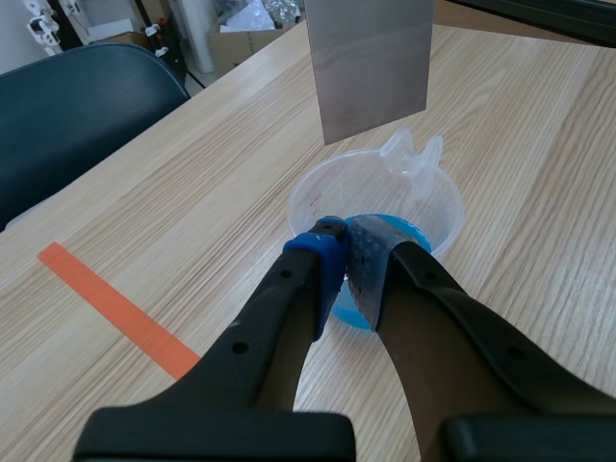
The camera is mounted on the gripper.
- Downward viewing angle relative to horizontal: 49 degrees
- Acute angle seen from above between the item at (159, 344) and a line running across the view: 36 degrees
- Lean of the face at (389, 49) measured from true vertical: 0 degrees
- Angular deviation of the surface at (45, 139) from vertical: 25 degrees
